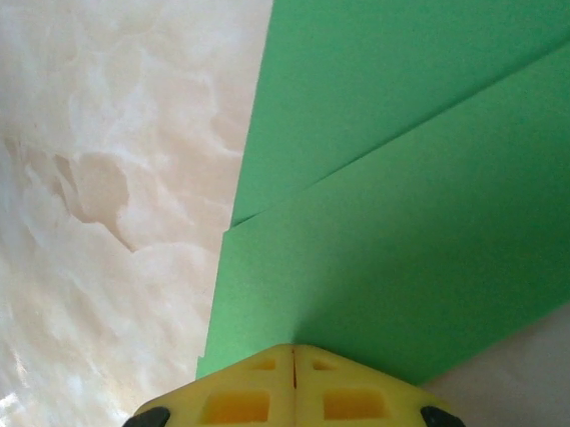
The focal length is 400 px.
**Question:** What is the depth value of the paper located at (421, 223), in cm? Answer in a sentence.
**Answer:** Looking through the camera, the paper located at (421, 223) is about 7.0 cm away.

**Question:** What is the depth value of the surface at (108, 191), in cm? Answer in a sentence.
**Answer:** Looking through the camera, the surface at (108, 191) is about 12.3 cm away.

**Question:** What is the depth value of the surface at (192, 5), in cm? Answer in a sentence.
**Answer:** Looking through the camera, the surface at (192, 5) is about 8.9 cm away.

**Question:** What is the depth value of the surface at (520, 413), in cm? Answer in a sentence.
**Answer:** Looking through the camera, the surface at (520, 413) is about 6.9 cm away.

